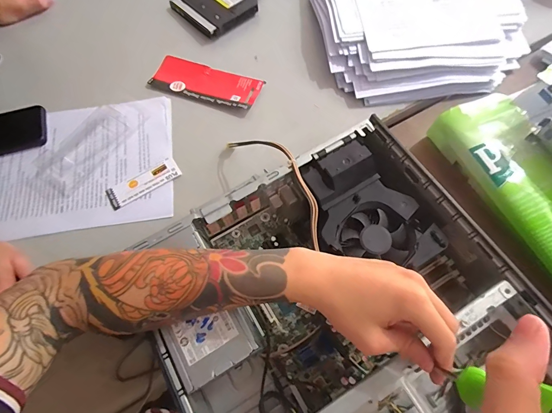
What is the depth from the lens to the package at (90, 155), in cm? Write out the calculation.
Edge pixels: (48, 182), (120, 112)
Real size across the view ~ 15.4 cm
Size in pixels = sqrt((120 - 48)**2 + (182 - 112)**2) = 100 px
Focal length ~ 320 px
Depth = focal length * real size / size in pixels = 320 * 15.4 / 100 = 49.3 cm
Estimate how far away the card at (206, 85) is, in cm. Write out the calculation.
Edge pixels: (156, 70), (257, 97)
Real size across the view ~ 17.4 cm
Size in pixels = sqrt((257 - 156)**2 + (97 - 70)**2) = 105 px
Depth = focal length * real size / size in pixels = 320 * 17.4 / 105 = 53.0 cm
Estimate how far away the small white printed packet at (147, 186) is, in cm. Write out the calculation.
Edge pixels: (109, 201), (177, 166)
Real size across the view ~ 11.2 cm
Size in pixels = sqrt((177 - 109)**2 + (201 - 166)**2) = 76 px
Depth = focal length * real size / size in pixels = 320 * 11.2 / 76 = 47.2 cm
